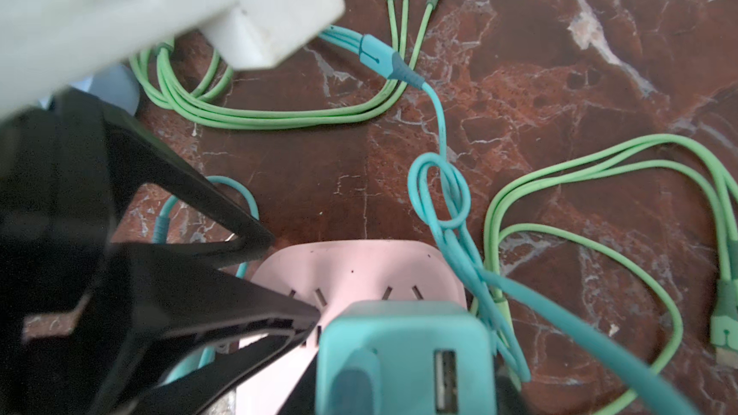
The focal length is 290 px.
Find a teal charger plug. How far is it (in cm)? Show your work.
Location: (407, 355)
Opposite edges: (317, 372), (493, 372)
Apparent size = 493 - 317 = 176 px
Real size ≈ 3.9 cm
Distance = focal length × real size / apparent size = 290 × 3.9 / 176 = 6.4 cm
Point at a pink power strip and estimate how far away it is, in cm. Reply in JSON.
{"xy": [338, 273], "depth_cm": 12.7}
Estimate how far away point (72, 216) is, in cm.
5.5
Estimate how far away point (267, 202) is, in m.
0.164
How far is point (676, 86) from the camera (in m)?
0.178
